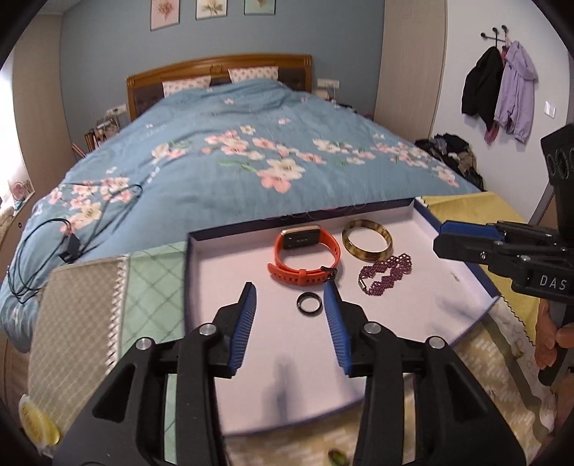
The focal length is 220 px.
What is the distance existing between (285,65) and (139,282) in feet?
7.188

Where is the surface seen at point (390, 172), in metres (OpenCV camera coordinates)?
(0.300, -0.174, 0.590)

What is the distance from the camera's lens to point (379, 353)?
0.204 feet

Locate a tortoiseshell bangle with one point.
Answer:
(367,244)

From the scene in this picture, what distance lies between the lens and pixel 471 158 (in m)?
1.179

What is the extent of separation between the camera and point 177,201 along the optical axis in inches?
15.24

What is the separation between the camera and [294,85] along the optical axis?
1.798 m

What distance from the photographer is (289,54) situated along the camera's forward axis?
161.5cm

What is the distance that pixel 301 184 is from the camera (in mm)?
467

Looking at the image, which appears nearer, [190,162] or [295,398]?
[295,398]

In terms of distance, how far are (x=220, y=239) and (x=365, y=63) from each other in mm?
2662

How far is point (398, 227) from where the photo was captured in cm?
27.3

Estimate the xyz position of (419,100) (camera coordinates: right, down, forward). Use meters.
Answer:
(1.245, -1.253, 1.574)

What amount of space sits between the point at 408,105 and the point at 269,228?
230.7 cm

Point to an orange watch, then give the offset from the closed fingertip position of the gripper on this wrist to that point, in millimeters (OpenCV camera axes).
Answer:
(305, 260), offset (17, -5, 96)

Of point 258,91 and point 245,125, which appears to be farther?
point 258,91

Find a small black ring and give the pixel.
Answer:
(309,304)

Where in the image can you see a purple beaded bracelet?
(386, 274)

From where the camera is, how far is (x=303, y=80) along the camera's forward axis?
5.896 ft

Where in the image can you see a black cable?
[54,247]

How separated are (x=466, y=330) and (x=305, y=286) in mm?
182

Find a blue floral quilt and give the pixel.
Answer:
[251, 154]

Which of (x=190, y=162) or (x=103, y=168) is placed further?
(x=103, y=168)
